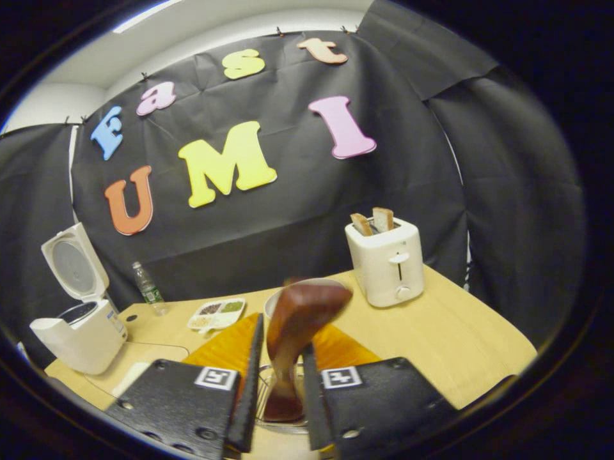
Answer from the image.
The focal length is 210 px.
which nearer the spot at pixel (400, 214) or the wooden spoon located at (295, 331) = wooden spoon located at (295, 331)
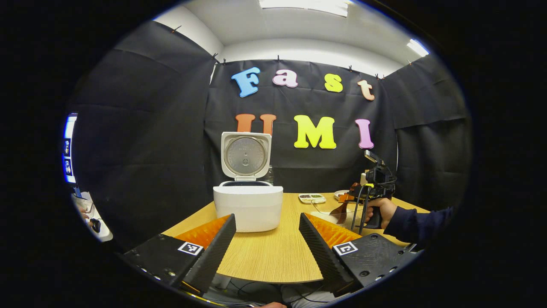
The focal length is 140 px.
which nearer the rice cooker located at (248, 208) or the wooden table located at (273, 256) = wooden table
